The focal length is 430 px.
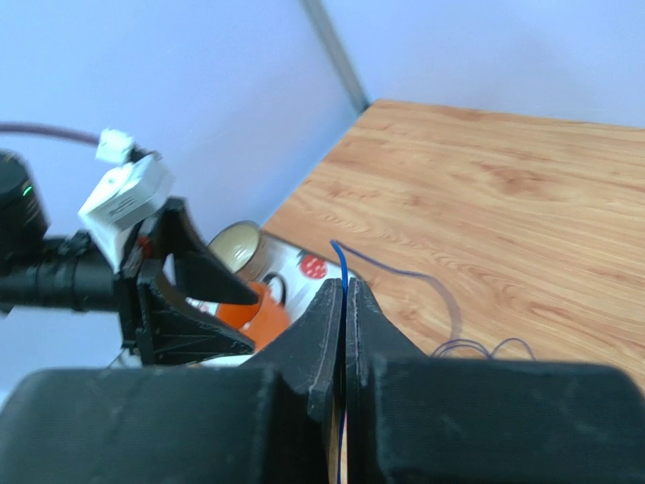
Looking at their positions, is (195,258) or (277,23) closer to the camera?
(195,258)

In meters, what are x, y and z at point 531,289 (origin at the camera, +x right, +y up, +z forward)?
(0.277, -0.063, 0.557)

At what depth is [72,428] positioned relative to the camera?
33 millimetres

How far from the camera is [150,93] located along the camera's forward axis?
0.76 metres

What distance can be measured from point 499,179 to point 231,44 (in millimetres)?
547

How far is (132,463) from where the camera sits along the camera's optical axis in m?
0.03

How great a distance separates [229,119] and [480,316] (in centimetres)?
59.8

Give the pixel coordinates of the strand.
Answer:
(420, 278)

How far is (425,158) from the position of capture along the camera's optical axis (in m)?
0.81

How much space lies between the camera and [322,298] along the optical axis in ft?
0.40

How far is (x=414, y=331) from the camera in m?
0.60

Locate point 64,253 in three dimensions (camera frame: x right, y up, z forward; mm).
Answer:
(-187, -9, 323)

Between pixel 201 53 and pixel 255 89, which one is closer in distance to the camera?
pixel 201 53

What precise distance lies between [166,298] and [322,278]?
440 millimetres

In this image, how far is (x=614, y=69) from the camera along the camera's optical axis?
58.6 centimetres

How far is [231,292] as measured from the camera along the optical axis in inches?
16.23

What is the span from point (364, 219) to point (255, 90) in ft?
1.15

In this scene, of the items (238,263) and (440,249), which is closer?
(440,249)
